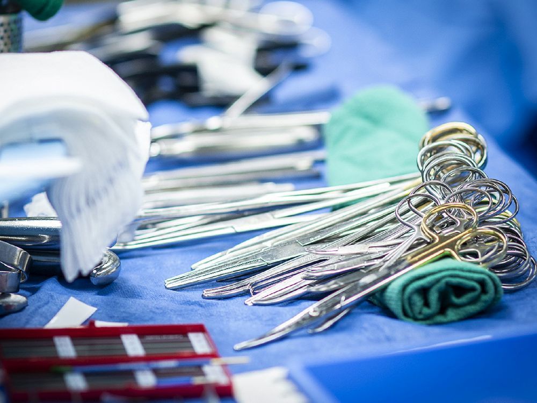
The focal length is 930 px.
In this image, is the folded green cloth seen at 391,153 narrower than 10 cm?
yes
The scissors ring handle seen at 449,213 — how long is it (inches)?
Roughly 1.2 in at its longest.
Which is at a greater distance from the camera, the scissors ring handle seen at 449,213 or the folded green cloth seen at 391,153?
The folded green cloth.
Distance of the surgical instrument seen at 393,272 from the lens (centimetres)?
Roughly 48.6 cm.
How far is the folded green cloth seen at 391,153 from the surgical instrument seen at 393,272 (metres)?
roughly 0.157 m
